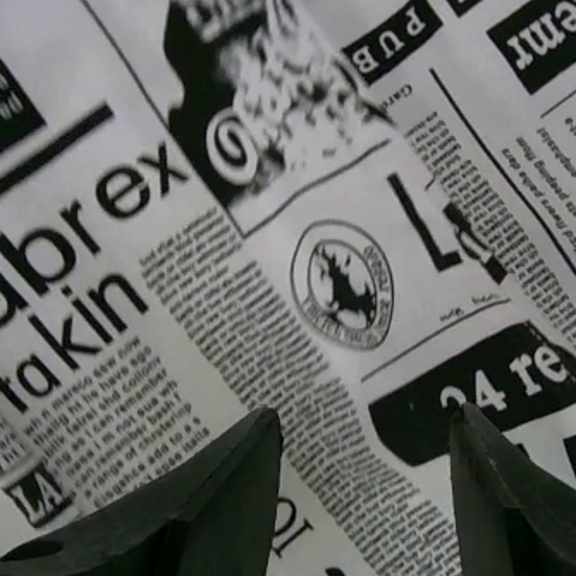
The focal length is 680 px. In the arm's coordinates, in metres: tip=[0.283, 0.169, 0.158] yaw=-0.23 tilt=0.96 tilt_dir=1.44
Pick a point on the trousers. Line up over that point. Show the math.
Trousers: at (351, 260)
Going straight down, the gripper lands at: (422, 404)
Gap right in the image ≈ -0.026 m
Gap up in the image ≈ 0.058 m
Image right, in the arm's axes = (cos(yaw), sin(yaw)) = (cos(-0.23), sin(-0.23)) = (0.974, -0.228)
Image up, in the arm's axes = (-sin(yaw), cos(yaw)) = (0.228, 0.974)
Move = gap right × image right + gap up × image up = -0.026 × (0.974, -0.228) + 0.058 × (0.228, 0.974) = (-0.012, 0.062) m
Goal = tip + move = (0.283, 0.169) + (-0.012, 0.062) = (0.271, 0.231) m
Distance to move = √((-0.012)² + 0.062²) = 0.063 m
Lined up before moving (within 0.02 m)? 0.063 ≥ 0.02, so no
